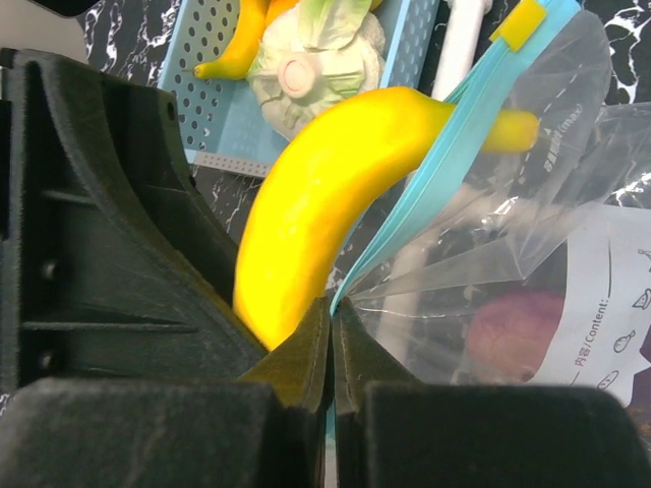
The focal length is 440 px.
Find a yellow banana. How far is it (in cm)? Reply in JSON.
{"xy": [364, 142], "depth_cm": 13.4}
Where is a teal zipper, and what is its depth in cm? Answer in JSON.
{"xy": [478, 97], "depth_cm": 12.6}
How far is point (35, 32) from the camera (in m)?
0.138
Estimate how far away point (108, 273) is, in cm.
13.6
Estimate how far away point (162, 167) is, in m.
0.174
